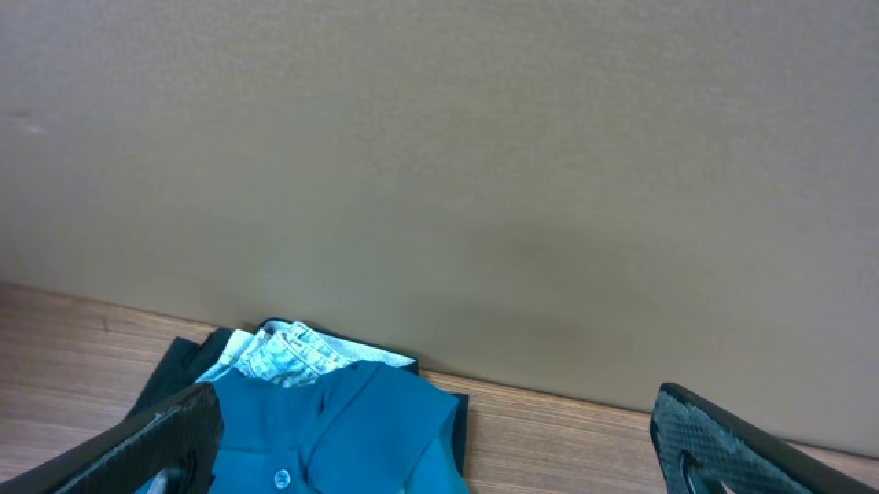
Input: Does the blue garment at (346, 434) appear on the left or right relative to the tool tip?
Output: Easy: left.
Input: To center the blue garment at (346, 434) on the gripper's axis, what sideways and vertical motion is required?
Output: Go 6.7 cm left and 19.3 cm down.
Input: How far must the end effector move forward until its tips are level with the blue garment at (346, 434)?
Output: 16.0 cm forward.
